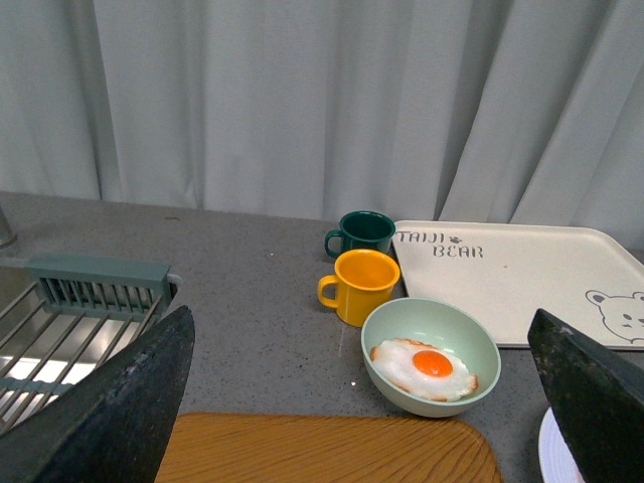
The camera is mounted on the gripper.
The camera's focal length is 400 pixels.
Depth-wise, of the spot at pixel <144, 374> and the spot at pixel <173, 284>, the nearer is the spot at pixel <144, 374>.
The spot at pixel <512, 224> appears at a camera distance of 68 centimeters.
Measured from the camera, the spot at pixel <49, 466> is 6 centimeters away.
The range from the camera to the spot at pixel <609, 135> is 57 centimeters.
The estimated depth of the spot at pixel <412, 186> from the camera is 65 centimeters.
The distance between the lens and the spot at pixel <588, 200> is 65 centimeters.
